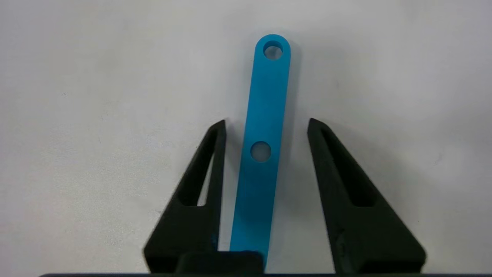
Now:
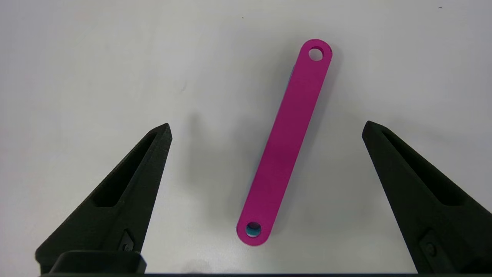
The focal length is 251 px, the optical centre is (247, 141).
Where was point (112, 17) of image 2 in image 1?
[344, 32]
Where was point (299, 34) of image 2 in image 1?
out of view
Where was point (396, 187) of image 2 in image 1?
on the gripper
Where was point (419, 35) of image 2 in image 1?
out of view
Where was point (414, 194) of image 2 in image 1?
on the gripper
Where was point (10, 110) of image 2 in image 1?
[189, 145]
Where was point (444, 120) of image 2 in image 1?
out of view
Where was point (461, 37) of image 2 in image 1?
out of view
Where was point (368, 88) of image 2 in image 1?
out of view
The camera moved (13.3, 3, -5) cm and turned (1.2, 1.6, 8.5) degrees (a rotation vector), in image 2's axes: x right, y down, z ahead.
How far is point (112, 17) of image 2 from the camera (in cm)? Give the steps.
In image 1: (344, 32)
Lens distortion: small
Corrected for the turn = (344, 32) rotated by (-1.2, -1.6, -8.5) degrees = (319, 27)
Disparity in x = 319 − 112 = 207 px
Pixels from centre = 319 − 247 = 72 px
Depth = (focal length × move right − pixels from centre × move ahead) / disparity = (251 × 13.3 − 72 × (-5)) / 207 = (3338.3 − (-360)) / 207 = 3698.3 / 207 = 17.9 cm
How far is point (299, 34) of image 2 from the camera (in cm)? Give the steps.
In image 1: out of view, so can't triangulate
Depth by eye ≈ 17.1 cm
